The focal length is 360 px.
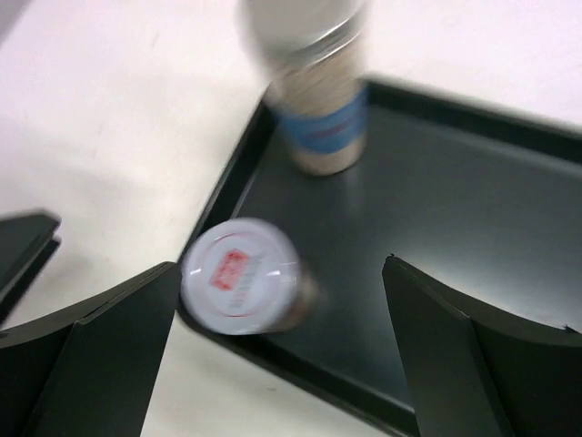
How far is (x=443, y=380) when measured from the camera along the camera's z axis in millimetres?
89

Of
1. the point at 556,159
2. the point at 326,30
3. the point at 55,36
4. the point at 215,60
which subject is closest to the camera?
the point at 326,30

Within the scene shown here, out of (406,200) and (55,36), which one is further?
(55,36)

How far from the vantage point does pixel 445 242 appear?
26.7 cm

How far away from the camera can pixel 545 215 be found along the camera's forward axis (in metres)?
0.26

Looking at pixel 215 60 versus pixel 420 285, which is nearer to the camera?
pixel 420 285

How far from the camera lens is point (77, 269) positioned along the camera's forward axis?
12.40 inches

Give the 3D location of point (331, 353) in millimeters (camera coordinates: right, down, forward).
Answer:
(28, 95, 258)

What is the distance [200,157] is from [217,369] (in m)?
0.18

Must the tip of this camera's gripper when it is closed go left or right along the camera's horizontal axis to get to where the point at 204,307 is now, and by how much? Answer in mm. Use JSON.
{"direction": "left", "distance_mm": 39}

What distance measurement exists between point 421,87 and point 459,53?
0.155 ft

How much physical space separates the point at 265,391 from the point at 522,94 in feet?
1.02

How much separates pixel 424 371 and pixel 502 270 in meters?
0.19

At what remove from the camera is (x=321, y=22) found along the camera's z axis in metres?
0.16

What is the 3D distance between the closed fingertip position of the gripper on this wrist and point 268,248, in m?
0.04

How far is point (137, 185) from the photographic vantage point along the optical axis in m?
0.33

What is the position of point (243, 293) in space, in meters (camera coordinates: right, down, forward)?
(-0.025, 0.036, 0.179)

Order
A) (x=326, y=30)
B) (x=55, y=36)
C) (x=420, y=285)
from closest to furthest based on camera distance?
1. (x=420, y=285)
2. (x=326, y=30)
3. (x=55, y=36)

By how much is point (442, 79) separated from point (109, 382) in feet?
1.05

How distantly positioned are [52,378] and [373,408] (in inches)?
8.44

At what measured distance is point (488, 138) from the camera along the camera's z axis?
11.05 inches

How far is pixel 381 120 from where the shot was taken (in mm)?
304

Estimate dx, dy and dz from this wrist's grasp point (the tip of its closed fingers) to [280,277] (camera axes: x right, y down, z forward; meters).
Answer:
(-0.001, 0.008, 0.030)

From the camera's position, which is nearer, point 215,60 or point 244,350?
point 244,350

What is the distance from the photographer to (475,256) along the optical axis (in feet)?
0.85

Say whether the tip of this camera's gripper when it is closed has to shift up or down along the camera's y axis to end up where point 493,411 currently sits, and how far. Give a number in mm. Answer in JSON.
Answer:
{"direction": "down", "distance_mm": 17}

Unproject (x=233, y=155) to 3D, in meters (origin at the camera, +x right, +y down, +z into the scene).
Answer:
(-0.049, -0.055, 0.295)
